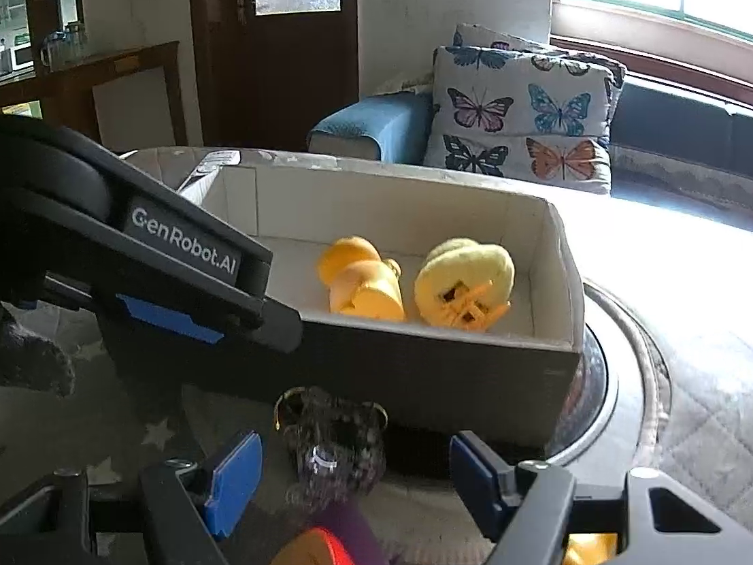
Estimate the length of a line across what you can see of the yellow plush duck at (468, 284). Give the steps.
Physical size ≈ 5.9 cm
Endpoints: (417, 276), (511, 291)
Size in the image = √((511 - 417)² + (291 - 276)²) = 95 px
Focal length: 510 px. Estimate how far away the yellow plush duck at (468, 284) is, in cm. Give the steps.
Distance = focal length × physical size / size in the image = 510 × 5.9 / 95 = 31.7 cm
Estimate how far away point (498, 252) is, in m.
0.30
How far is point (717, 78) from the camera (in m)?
1.54
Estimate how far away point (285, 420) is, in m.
0.25
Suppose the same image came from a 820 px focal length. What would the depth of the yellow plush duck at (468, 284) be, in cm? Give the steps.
Distance = focal length × physical size / size in the image = 820 × 5.9 / 95 = 50.9 cm
